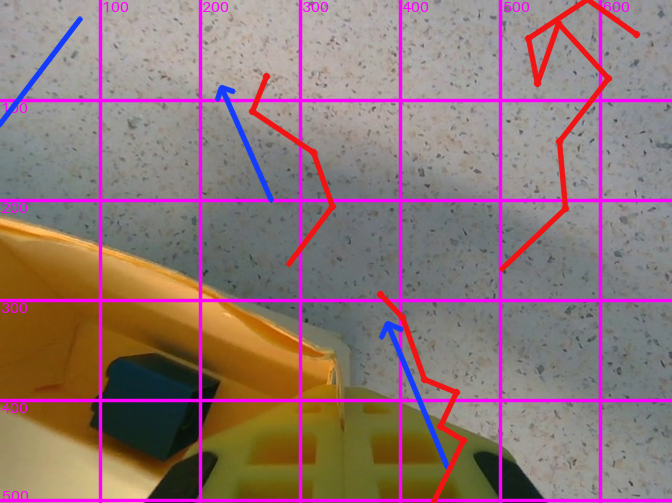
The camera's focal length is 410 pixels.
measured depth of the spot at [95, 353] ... 0.20 m.
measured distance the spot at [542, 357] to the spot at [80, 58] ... 0.31 m.
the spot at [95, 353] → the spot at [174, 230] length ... 0.07 m.
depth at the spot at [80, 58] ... 0.25 m.
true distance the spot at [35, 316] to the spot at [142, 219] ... 0.07 m.
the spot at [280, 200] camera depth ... 0.22 m.
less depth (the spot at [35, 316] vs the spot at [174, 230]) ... The spot at [35, 316].
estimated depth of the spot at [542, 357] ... 0.19 m.
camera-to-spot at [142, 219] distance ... 0.23 m.
